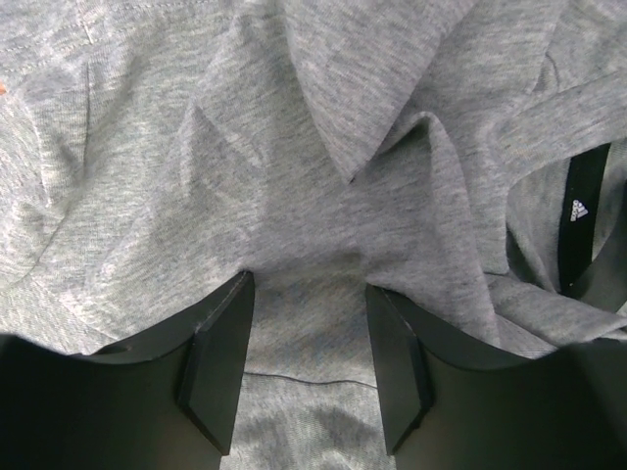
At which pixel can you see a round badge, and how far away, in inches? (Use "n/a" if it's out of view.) n/a
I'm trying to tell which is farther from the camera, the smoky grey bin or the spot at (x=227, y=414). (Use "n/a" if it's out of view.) n/a
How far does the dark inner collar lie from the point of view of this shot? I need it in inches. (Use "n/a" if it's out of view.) 5.1
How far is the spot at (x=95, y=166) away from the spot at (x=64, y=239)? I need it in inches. 1.5
